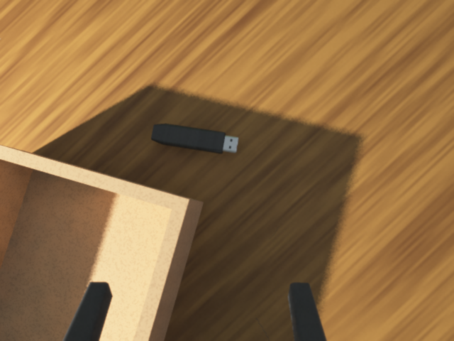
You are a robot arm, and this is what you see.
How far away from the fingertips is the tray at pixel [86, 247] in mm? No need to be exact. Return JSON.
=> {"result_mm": 92}
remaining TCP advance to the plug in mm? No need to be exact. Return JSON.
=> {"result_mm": 85}
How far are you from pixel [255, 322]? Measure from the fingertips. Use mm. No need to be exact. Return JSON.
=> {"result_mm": 69}
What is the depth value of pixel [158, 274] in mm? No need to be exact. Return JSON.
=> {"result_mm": 151}
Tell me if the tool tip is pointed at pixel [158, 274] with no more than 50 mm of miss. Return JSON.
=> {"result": true}
